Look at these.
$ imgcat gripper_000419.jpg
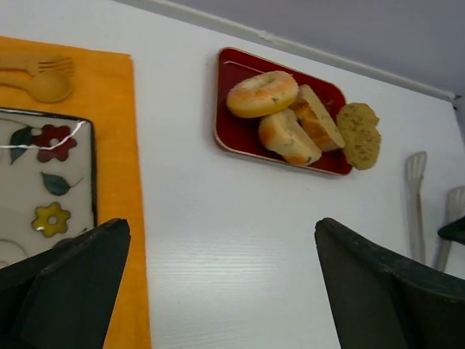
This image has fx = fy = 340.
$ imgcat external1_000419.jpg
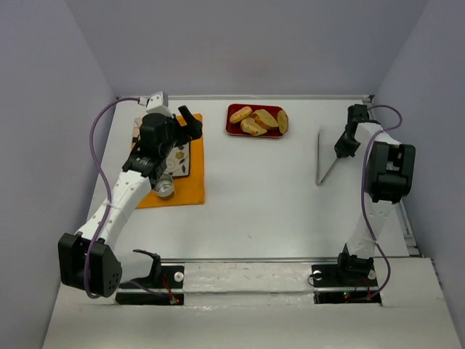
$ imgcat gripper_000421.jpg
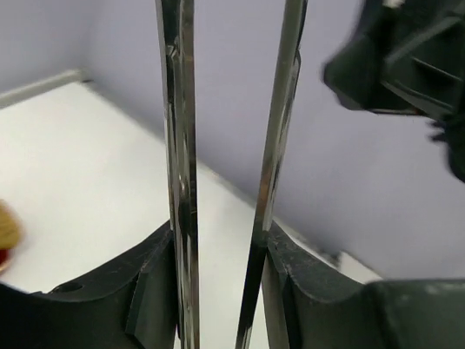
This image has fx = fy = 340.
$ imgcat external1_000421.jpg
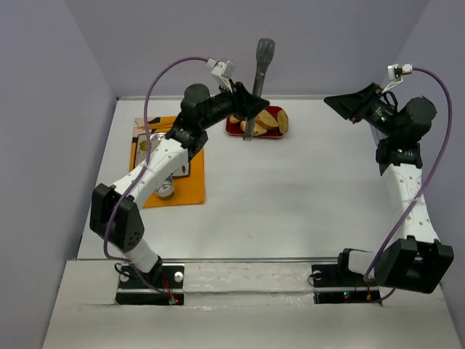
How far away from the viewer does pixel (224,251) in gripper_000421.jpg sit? 24.2 inches
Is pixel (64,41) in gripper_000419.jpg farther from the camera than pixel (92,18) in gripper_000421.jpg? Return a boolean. false
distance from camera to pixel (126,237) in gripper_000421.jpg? 20.8 inches
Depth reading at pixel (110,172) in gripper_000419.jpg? 14.6 inches
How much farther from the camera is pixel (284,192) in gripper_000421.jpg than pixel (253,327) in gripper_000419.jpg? 14.6 inches
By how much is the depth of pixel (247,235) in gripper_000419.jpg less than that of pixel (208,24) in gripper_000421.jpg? 8.5 inches
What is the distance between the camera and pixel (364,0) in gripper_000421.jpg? 12.0 inches
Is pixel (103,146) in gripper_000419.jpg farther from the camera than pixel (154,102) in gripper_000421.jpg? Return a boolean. false
